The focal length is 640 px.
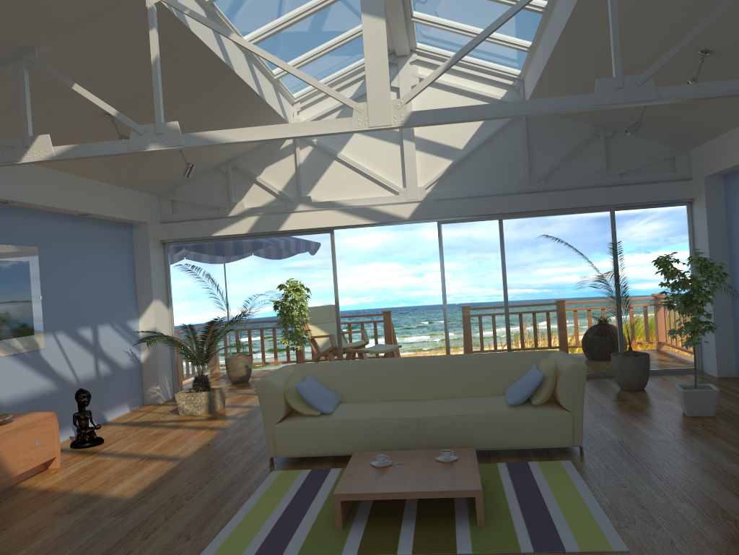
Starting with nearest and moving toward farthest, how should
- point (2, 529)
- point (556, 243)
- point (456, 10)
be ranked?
point (2, 529)
point (456, 10)
point (556, 243)

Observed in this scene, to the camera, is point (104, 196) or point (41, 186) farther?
point (104, 196)

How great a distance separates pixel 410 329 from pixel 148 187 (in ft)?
26.1

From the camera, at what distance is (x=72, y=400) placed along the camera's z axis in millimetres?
6304

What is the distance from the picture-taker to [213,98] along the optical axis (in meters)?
6.00

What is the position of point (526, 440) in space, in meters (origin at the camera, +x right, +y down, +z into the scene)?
(1.11, 1.15, 4.52)

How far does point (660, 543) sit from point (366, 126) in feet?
8.82

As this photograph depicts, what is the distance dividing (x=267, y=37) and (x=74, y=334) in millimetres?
3478

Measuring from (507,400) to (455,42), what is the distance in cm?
429

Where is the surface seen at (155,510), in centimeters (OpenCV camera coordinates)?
(-134, 146, 400)

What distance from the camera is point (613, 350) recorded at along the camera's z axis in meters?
7.49

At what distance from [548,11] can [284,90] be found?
3098 mm

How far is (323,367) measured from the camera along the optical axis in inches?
215

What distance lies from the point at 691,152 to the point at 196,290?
6131 mm

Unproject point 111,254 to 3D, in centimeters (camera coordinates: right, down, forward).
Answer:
(-292, -26, 723)

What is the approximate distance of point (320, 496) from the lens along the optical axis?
4.01m

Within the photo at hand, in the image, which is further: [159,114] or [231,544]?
[159,114]

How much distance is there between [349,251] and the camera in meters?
14.3

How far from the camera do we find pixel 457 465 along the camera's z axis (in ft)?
12.5

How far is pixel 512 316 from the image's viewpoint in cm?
762

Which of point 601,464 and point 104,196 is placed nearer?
point 601,464

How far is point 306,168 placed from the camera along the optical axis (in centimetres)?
792

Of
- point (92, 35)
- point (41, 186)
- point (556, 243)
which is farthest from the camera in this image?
point (556, 243)
